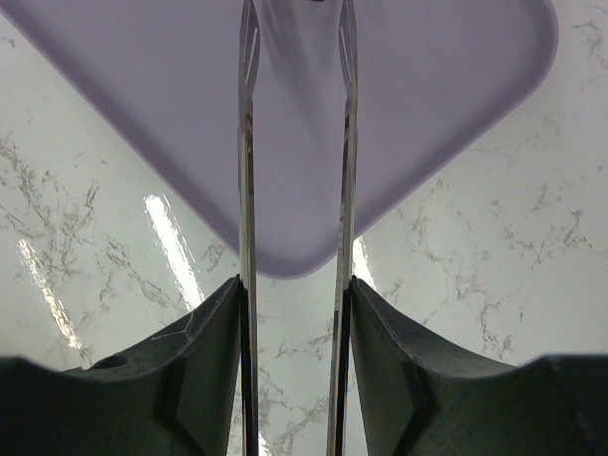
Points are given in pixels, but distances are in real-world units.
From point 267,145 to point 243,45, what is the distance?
0.183 feet

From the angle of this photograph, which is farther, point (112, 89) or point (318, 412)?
point (318, 412)

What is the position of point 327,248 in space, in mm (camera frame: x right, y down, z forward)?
(15, 13, 245)

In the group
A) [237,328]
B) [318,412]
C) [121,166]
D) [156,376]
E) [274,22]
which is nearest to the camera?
[156,376]

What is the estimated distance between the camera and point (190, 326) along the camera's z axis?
0.10 m

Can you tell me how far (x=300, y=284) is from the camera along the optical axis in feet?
0.84

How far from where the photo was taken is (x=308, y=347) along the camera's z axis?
0.882 feet

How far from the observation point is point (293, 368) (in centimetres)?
27.3

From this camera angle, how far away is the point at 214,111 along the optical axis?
0.23m

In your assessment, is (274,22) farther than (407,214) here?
No

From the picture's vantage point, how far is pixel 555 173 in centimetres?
24.3

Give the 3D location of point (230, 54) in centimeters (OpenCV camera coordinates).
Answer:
(-4.1, -9.7, 21.7)

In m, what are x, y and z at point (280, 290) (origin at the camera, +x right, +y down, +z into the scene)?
(-0.016, 0.042, 0.257)

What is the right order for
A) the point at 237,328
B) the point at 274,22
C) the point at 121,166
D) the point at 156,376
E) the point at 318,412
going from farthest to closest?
the point at 318,412, the point at 121,166, the point at 274,22, the point at 237,328, the point at 156,376

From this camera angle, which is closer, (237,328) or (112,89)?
(237,328)

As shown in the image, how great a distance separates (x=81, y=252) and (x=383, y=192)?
195 mm

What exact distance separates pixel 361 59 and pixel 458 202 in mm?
105

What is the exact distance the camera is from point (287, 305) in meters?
0.26

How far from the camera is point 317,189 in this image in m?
0.24

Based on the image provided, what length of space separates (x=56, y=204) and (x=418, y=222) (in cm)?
22.7

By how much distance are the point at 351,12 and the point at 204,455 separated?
21.7 cm

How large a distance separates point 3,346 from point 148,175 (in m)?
0.16

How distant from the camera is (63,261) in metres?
0.25
